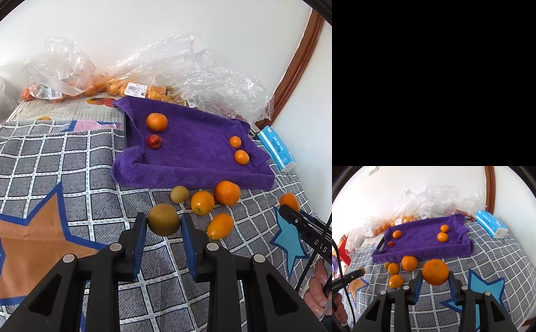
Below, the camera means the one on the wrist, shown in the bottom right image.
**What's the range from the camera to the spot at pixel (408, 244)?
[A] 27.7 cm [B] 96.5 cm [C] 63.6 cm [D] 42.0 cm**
[A]

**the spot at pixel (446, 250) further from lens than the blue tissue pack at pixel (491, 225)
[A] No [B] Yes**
[A]

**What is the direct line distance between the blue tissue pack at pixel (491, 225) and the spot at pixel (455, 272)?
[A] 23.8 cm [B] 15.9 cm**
[A]

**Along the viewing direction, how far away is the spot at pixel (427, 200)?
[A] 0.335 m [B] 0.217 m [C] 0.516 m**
[A]

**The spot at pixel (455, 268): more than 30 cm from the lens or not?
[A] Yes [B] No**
[B]

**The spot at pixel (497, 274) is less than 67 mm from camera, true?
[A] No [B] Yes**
[A]

